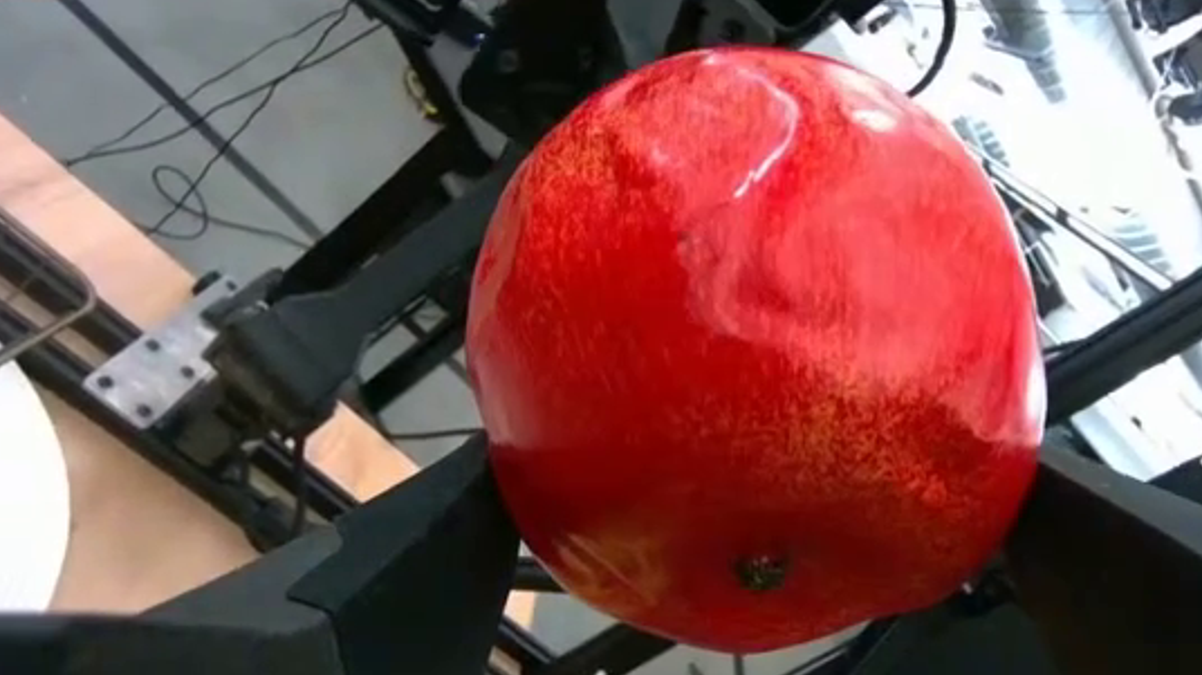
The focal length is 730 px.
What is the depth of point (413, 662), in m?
0.072
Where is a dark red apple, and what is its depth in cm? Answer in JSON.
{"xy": [754, 353], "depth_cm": 7.3}
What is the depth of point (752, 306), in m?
0.073
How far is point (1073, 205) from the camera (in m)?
4.163
